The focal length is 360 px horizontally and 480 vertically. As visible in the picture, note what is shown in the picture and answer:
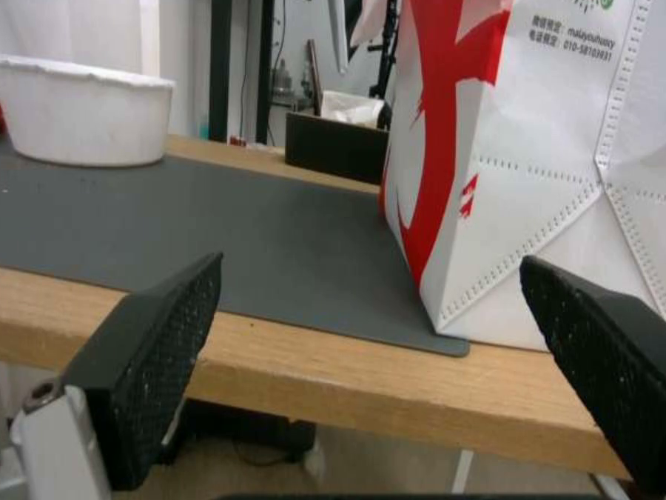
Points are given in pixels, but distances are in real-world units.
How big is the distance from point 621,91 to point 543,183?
2.39 inches

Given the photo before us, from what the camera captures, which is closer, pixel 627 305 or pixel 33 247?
pixel 627 305

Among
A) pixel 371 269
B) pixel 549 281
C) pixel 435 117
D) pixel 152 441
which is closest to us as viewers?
pixel 152 441

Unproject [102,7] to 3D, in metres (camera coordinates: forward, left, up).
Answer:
(0.728, 0.471, 0.371)

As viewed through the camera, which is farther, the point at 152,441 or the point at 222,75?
the point at 222,75

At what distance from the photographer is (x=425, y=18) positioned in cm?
28.9

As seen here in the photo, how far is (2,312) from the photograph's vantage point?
0.679 feet

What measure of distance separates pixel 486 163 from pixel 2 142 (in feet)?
2.100

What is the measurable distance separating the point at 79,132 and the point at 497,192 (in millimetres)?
491

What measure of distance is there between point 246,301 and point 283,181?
0.338 metres

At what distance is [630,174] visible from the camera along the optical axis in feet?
0.743

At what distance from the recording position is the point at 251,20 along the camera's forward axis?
1186mm

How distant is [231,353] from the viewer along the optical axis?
20.6 centimetres

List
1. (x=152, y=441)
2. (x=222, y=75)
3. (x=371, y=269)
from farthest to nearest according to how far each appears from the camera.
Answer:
(x=222, y=75)
(x=371, y=269)
(x=152, y=441)

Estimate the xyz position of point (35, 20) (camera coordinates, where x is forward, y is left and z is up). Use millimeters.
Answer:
(790, 657, 380)

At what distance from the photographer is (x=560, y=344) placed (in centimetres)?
9.9

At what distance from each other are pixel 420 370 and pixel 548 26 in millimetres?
168

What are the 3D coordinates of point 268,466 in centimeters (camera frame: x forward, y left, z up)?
(108.2, 19.4, -49.0)

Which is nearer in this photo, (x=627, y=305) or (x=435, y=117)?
(x=627, y=305)

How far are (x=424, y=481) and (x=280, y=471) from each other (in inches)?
17.79

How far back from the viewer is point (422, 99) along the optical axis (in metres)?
0.291

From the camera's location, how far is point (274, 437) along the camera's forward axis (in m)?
1.128

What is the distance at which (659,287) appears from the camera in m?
0.242
